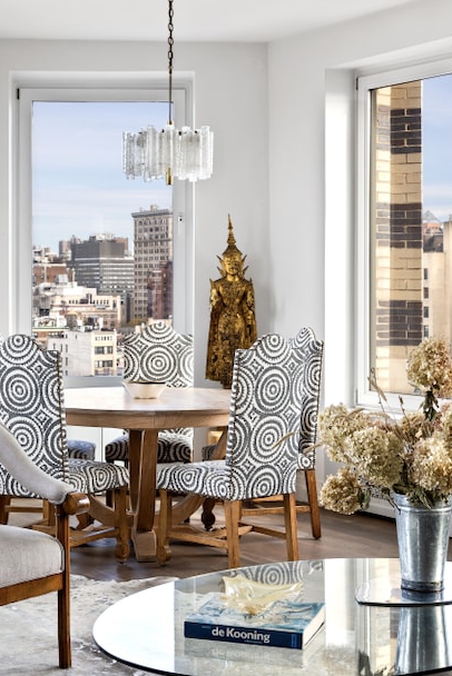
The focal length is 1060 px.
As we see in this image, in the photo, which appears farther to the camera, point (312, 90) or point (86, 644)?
point (312, 90)

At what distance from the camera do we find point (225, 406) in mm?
4793

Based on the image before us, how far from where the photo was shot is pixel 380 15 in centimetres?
576

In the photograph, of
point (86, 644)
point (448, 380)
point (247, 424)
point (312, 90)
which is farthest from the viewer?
point (312, 90)

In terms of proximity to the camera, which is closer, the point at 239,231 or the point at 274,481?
the point at 274,481

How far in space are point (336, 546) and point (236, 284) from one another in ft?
5.88

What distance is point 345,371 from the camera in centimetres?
632

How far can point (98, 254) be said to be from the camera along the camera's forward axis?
663 cm

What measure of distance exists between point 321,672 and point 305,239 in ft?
13.8

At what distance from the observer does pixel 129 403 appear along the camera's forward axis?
4.92 meters

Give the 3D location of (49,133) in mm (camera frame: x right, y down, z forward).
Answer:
(-1111, -1286, 6568)

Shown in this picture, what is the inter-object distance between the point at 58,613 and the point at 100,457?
3.03 metres

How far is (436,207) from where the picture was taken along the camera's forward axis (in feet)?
19.1

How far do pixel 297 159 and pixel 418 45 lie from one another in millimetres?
1075

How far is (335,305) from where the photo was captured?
623 cm

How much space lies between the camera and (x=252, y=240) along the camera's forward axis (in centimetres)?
653

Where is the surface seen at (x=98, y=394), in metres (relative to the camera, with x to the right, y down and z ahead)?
(-0.64, 0.28, 5.29)

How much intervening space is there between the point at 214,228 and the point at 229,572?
3626mm

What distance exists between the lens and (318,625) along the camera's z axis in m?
2.58

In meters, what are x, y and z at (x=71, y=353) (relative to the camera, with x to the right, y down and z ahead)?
(-0.97, 0.09, 6.63)

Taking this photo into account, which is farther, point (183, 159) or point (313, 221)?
point (313, 221)

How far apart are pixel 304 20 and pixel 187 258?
164 centimetres

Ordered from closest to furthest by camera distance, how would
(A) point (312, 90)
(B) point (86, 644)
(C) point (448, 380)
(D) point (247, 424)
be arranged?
(C) point (448, 380)
(B) point (86, 644)
(D) point (247, 424)
(A) point (312, 90)
